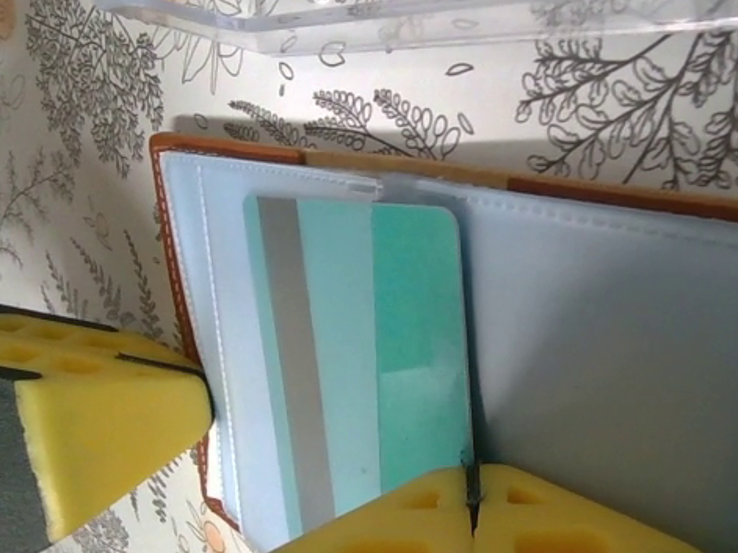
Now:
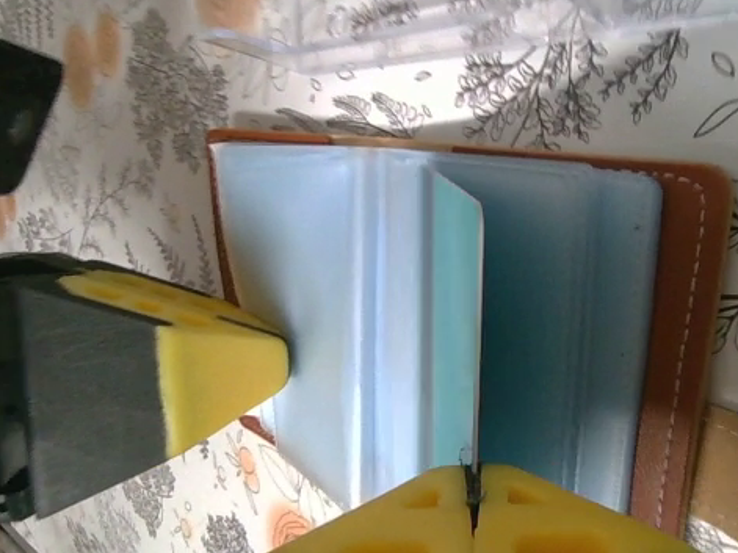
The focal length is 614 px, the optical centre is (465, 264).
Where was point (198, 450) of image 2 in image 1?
[153, 511]
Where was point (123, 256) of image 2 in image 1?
[45, 268]
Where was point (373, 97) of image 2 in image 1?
[377, 97]
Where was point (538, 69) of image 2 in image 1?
[673, 73]
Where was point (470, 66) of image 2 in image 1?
[545, 60]
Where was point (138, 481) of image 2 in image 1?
[86, 526]
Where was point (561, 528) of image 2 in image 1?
on the gripper
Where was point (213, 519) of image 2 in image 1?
out of view
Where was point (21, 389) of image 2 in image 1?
out of view
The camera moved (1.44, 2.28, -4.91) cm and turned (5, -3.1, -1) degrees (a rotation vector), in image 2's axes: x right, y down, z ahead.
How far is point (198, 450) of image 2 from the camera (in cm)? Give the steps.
Match in image 1: (153, 511)
Lens distortion: small
Corrected for the turn = (153, 511) rotated by (-5, 3.1, 1) degrees = (178, 563)
Disparity in y = 563 - 450 = 113 px
Pixels from centre = 563 - 264 = 299 px
Depth = (focal length * move down - pixels from centre * move ahead) / disparity = (614 * 2.28 - 299 * (-4.91)) / 113 = (1399.92 - (-1468.09)) / 113 = 2868.01 / 113 = 25.4 cm
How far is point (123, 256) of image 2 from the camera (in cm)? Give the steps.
Match in image 1: (45, 268)
Lens distortion: small
Corrected for the turn = (45, 268) rotated by (-5, 3.1, 1) degrees = (90, 314)
Disparity in y = 314 - 256 = 58 px
Pixels from centre = 314 - 264 = 50 px
Depth = (focal length * move down - pixels from centre * move ahead) / disparity = (614 * 2.28 - 50 * (-4.91)) / 58 = (1399.92 - (-245.5)) / 58 = 1645.42 / 58 = 28.4 cm
